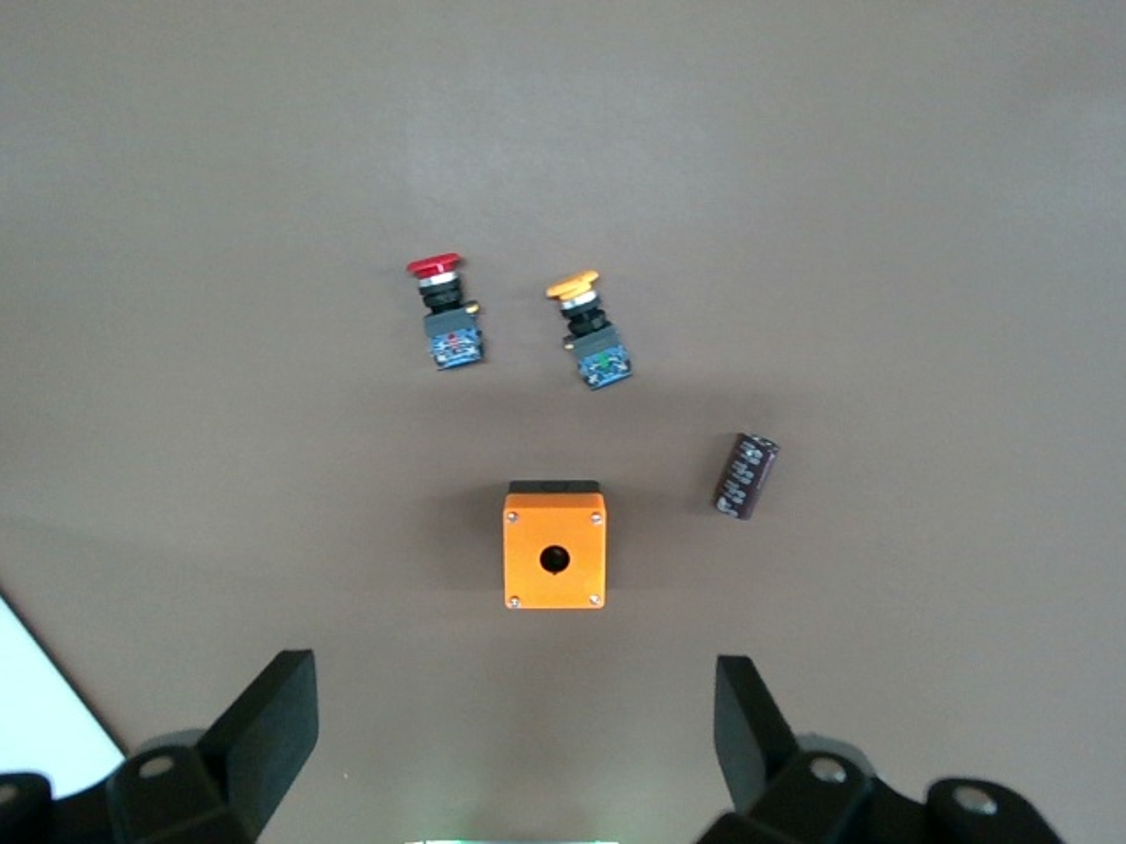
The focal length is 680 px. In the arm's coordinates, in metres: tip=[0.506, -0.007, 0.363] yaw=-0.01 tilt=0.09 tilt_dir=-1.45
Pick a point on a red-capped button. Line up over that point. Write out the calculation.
Red-capped button: pixel (424, 268)
Where the gripper would land: (542, 404)
Error right in the image: about -0.078 m
Error up in the image: about 0.102 m
Image right, in the arm's axes = (cos(yaw), sin(yaw)) = (cos(-0.01), sin(-0.01)) = (1.000, -0.010)
Image up, in the arm's axes = (-sin(yaw), cos(yaw)) = (0.010, 1.000)
Move = error right * image right + error up * image up = -0.078 * (1.000, -0.010) + 0.102 * (0.010, 1.000) = (-0.077, 0.103) m
Target = tip + move = (0.506, -0.007) + (-0.077, 0.103) = (0.429, 0.096) m
Length of the move = sqrt((-0.077)^2 + 0.103^2) = 0.129 m
Already lined up (within 0.02 m)? 0.129 >= 0.02, so no
